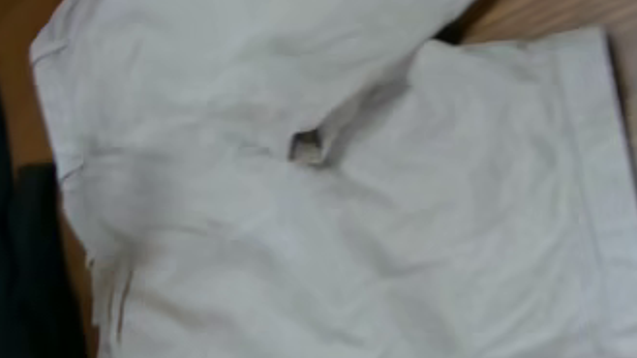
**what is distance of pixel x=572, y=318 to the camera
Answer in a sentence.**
The distance between the camera and pixel x=572, y=318 comes out to 0.359m.

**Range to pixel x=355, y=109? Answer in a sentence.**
From the viewpoint of this photo, pixel x=355, y=109 is 0.451m away.

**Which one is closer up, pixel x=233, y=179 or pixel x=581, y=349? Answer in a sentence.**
Comparing pixel x=233, y=179 and pixel x=581, y=349, the smaller distance from the camera belongs to pixel x=581, y=349.

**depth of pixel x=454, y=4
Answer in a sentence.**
In this image, the depth of pixel x=454, y=4 is roughly 0.419m.

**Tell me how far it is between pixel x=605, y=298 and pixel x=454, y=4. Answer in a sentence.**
distance from pixel x=605, y=298 to pixel x=454, y=4 is roughly 0.209m

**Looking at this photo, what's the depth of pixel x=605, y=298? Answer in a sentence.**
The distance between the camera and pixel x=605, y=298 comes out to 0.349m.

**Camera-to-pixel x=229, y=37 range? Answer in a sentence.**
In camera coordinates, pixel x=229, y=37 has a depth of 0.556m.

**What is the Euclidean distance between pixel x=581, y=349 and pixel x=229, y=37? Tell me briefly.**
Straight-line distance, pixel x=581, y=349 to pixel x=229, y=37: 0.377m.

